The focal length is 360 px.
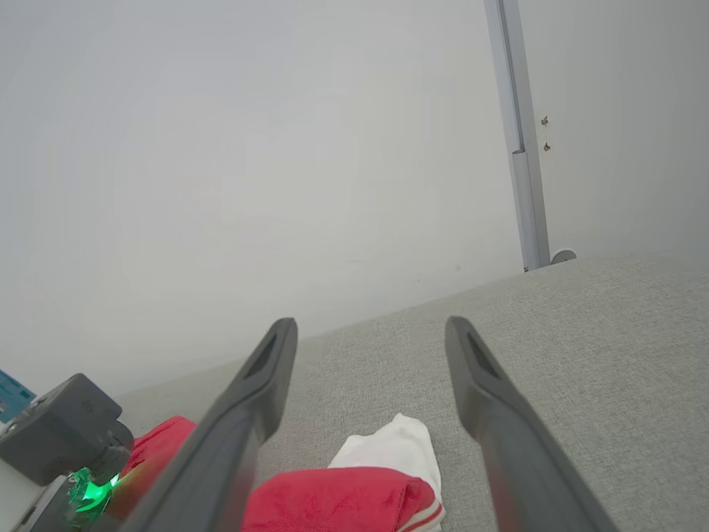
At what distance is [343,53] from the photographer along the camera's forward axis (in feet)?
1.522

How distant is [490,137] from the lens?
0.512m

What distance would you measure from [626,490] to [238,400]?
22.2 cm

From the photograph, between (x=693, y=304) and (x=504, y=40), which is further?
(x=504, y=40)

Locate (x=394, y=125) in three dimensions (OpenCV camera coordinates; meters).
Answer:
(0.055, -0.193, 0.500)

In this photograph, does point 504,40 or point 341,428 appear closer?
point 341,428

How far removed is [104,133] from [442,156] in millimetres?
460

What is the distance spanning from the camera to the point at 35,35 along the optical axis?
43.6 centimetres

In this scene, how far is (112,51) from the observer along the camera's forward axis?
449 mm

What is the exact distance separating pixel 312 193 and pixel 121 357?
0.434 m

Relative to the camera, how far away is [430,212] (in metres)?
0.550

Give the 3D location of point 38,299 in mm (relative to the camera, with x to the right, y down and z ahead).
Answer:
(-500, 53, 573)

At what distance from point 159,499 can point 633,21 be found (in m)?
0.758

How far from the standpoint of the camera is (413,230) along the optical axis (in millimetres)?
560

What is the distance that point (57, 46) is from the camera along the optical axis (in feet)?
1.452

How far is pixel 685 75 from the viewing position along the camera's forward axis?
1.799ft

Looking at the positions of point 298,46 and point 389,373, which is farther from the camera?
point 298,46
